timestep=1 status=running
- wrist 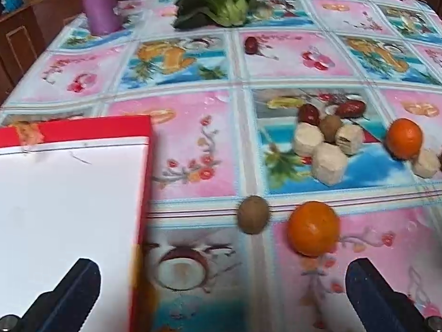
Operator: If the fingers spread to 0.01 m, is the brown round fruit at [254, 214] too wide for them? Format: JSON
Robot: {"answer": true}
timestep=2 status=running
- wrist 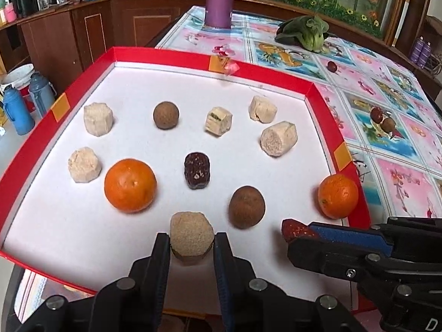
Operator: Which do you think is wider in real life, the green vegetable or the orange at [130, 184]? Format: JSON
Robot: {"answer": "green vegetable"}
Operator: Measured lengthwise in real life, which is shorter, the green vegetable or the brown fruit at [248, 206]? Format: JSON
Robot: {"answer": "brown fruit"}
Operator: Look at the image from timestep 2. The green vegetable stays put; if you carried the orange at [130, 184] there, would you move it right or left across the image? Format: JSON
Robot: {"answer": "right"}
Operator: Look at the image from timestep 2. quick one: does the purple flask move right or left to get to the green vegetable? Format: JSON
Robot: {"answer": "right"}
